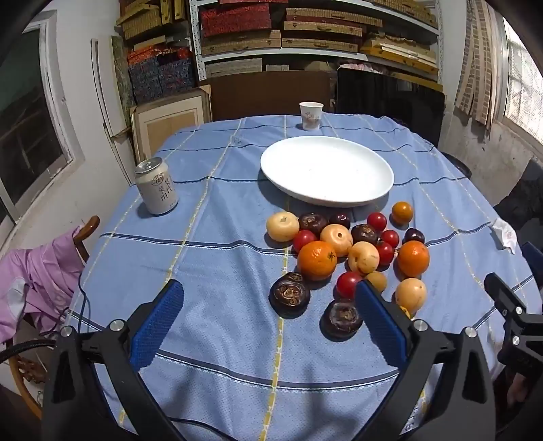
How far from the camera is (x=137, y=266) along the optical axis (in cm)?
25.8

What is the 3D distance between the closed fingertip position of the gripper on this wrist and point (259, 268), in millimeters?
121

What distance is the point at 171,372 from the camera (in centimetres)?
15.6

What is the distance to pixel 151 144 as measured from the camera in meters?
1.296

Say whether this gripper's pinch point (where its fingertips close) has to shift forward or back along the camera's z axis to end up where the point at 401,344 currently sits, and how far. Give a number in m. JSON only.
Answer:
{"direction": "back", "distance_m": 0.075}

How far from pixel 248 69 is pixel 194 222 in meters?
1.329

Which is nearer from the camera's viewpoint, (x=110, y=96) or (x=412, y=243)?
(x=412, y=243)

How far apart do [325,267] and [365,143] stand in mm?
462

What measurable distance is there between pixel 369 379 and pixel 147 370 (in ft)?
0.745

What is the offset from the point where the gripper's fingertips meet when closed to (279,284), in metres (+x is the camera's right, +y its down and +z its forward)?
(0.012, 0.029, 0.083)

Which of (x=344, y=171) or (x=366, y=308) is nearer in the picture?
(x=366, y=308)

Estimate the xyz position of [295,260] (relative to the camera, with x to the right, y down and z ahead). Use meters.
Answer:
(0.035, 0.046, 0.261)

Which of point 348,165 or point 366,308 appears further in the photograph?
point 348,165

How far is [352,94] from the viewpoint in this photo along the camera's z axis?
111.4 cm

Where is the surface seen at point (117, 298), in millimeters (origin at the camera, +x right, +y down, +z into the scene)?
(-205, 102, 217)

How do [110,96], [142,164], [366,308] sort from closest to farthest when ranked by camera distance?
[366,308] < [142,164] < [110,96]

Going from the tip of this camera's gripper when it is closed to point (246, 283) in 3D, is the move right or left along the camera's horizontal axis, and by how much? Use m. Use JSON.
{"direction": "left", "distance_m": 0.026}

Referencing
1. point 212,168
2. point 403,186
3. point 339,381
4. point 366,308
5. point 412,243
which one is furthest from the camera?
point 212,168

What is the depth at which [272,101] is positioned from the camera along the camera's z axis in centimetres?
123.7

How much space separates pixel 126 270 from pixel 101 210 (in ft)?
4.004

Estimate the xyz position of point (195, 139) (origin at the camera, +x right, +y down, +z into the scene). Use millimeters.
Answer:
(-227, -260, 584)

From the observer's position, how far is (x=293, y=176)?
38.1 centimetres

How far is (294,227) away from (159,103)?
1486 mm

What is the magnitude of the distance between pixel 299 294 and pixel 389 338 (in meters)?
0.144

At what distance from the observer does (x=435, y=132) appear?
120.6 centimetres

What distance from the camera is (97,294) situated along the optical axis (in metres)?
0.217

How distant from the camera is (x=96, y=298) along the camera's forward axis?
0.697 feet
